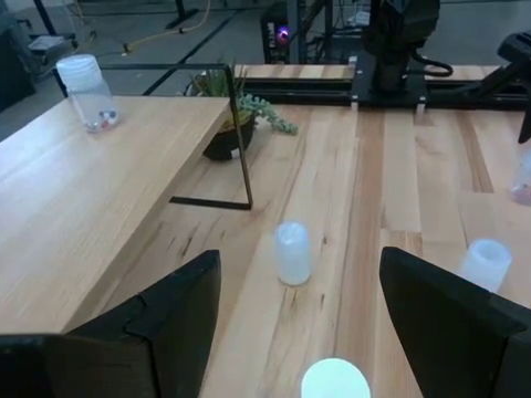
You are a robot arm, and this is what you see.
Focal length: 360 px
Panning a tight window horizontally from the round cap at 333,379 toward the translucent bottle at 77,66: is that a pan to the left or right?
Left.
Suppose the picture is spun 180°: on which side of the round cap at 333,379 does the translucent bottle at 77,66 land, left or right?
Right.
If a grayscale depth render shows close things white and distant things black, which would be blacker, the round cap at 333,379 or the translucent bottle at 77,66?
The translucent bottle.
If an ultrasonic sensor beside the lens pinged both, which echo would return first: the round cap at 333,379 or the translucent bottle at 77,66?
The round cap.
